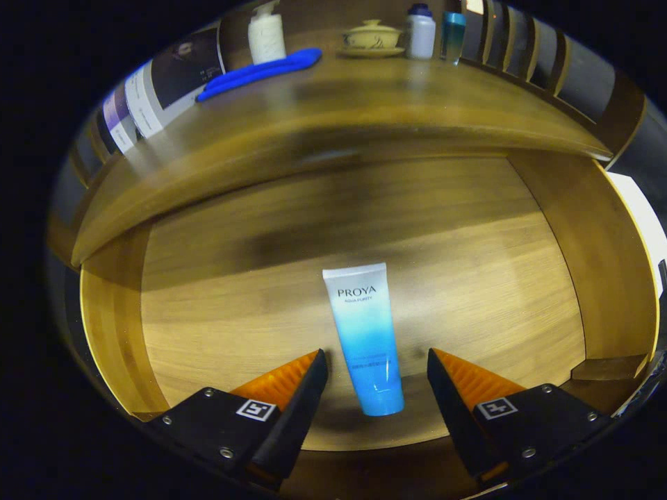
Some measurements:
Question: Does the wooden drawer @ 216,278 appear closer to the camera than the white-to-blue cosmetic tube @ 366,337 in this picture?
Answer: no

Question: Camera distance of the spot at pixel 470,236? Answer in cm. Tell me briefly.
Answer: Approximately 17.8 centimetres.

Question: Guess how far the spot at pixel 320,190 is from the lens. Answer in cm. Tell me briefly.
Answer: Approximately 21.6 centimetres.

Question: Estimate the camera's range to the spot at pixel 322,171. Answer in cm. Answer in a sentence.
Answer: I'd say 22.6 centimetres.

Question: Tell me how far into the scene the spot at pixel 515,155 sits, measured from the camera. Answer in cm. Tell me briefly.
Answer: Close to 18.9 centimetres.

